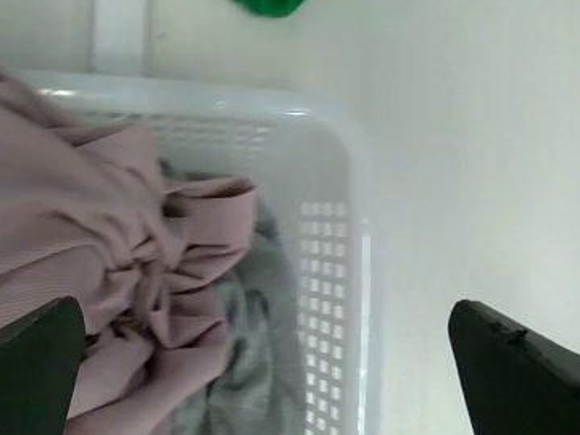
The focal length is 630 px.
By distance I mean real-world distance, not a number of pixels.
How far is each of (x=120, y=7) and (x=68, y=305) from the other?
27.5 cm

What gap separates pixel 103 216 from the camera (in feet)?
0.865

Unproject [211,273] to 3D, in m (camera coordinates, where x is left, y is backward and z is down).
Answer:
(0.041, -0.327, 0.029)

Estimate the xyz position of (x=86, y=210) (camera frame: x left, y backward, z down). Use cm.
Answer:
(8.4, -25.6, -0.3)

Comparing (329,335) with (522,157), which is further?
(522,157)

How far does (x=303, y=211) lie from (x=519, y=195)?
0.551 feet

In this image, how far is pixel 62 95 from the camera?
0.905 feet

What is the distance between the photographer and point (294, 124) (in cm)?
30.4

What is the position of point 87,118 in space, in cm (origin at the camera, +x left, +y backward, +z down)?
(9.2, -28.5, -4.5)

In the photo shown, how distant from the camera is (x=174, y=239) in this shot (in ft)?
0.991

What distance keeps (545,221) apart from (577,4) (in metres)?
0.152

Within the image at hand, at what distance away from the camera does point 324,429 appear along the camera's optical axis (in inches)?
12.79

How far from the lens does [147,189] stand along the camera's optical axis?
28.8cm

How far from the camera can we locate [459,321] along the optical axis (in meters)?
0.144

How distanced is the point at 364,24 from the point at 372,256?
0.588 ft

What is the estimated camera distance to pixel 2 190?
0.234 metres

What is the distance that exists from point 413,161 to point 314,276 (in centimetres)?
12.2

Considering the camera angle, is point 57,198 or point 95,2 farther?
point 95,2

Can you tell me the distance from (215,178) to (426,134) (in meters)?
0.151

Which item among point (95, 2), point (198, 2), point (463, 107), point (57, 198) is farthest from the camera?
point (463, 107)

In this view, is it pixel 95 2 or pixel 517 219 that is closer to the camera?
pixel 95 2

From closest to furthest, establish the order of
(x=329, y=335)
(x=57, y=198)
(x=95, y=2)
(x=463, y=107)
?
(x=57, y=198) < (x=329, y=335) < (x=95, y=2) < (x=463, y=107)

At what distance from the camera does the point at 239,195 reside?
1.078 ft
